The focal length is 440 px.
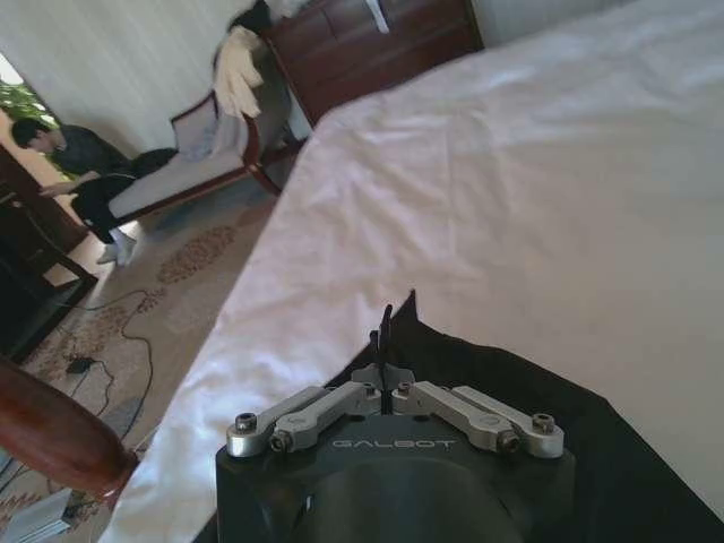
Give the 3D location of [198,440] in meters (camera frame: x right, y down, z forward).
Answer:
(-0.191, 0.201, 0.533)

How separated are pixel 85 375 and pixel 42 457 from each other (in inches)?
74.17

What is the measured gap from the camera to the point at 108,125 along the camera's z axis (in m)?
3.711

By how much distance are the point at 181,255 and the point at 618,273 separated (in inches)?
112.75

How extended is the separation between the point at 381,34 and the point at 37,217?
144.86 inches

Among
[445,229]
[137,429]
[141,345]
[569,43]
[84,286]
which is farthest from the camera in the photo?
[84,286]

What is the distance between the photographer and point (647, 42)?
86.3 cm

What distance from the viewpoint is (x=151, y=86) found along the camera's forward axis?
11.308 feet

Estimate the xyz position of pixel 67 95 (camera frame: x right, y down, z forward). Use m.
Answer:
(-2.380, -1.474, 3.602)

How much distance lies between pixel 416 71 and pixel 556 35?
1.654 metres

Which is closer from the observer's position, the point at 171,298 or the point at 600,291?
the point at 600,291

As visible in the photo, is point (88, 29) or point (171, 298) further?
point (88, 29)

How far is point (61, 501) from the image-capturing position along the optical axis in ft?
4.814

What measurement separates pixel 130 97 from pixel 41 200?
164.3 cm

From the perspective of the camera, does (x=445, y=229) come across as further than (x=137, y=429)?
No

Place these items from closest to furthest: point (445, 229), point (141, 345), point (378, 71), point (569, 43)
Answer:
1. point (445, 229)
2. point (569, 43)
3. point (141, 345)
4. point (378, 71)

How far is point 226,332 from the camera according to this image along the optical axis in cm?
68.6

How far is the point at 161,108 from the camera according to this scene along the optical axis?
3.551 meters

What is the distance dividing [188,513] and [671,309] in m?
0.513

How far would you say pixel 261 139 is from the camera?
280.5 centimetres

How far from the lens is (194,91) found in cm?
342.3

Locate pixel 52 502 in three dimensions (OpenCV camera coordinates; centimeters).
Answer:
(-102.9, 77.2, 148.3)

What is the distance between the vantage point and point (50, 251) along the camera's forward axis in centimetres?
308.0
